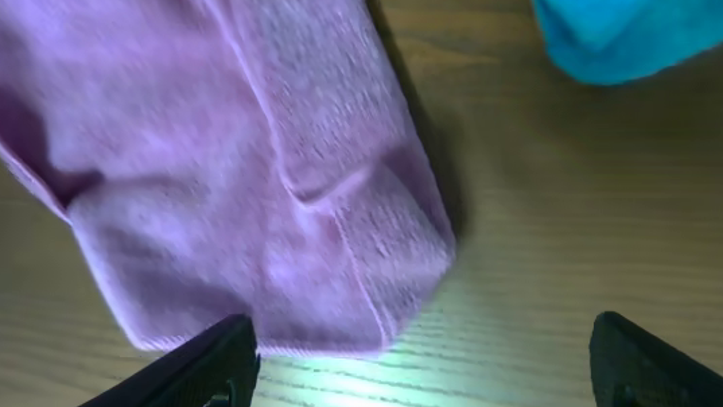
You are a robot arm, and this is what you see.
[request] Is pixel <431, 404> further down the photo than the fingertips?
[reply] yes
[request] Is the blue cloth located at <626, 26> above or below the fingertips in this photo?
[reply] above
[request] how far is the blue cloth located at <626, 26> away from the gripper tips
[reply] 5.7 inches
